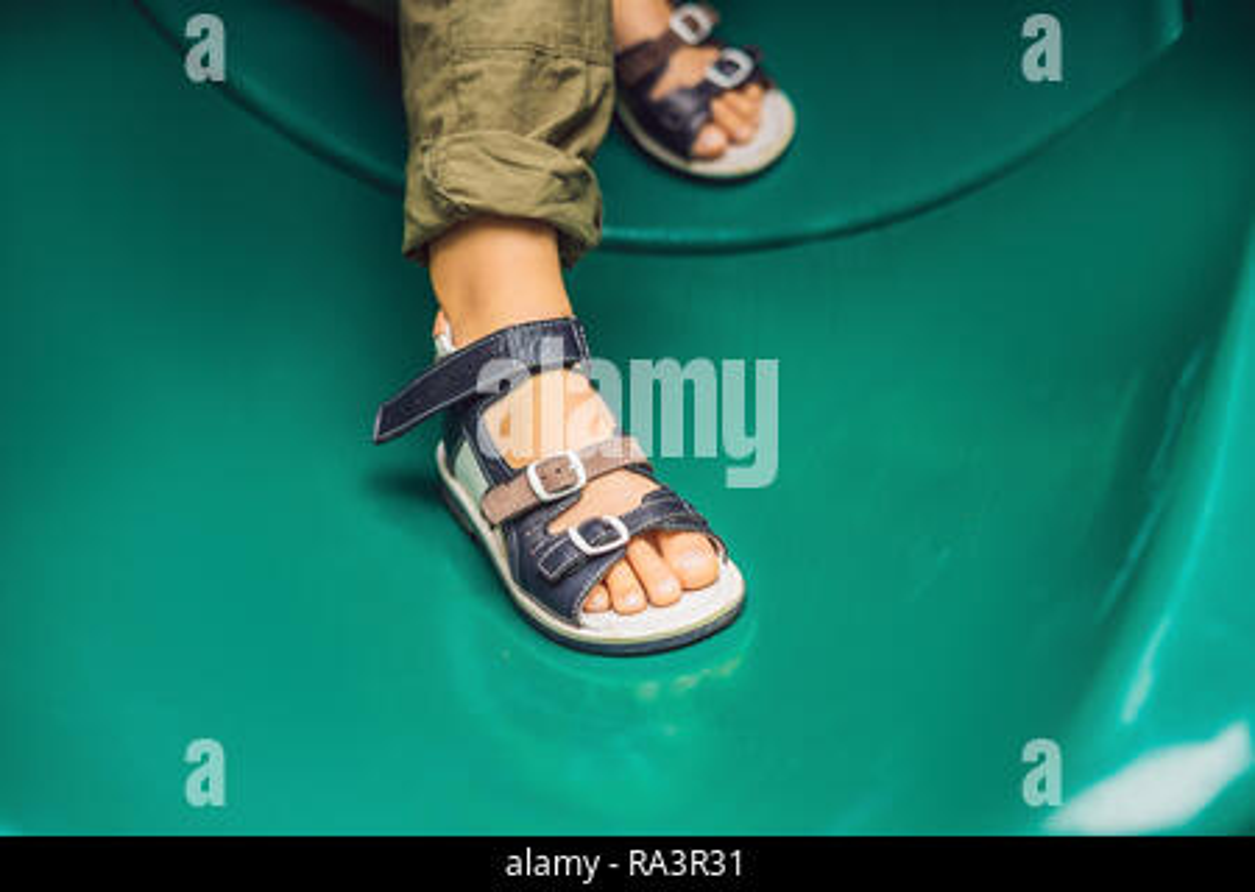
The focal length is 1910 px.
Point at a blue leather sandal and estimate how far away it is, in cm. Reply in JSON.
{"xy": [548, 494], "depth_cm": 63.1}
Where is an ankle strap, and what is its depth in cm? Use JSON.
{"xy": [478, 377], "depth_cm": 64.2}
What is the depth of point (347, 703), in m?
0.612
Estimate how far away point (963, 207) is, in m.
0.790
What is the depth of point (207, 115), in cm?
79.2
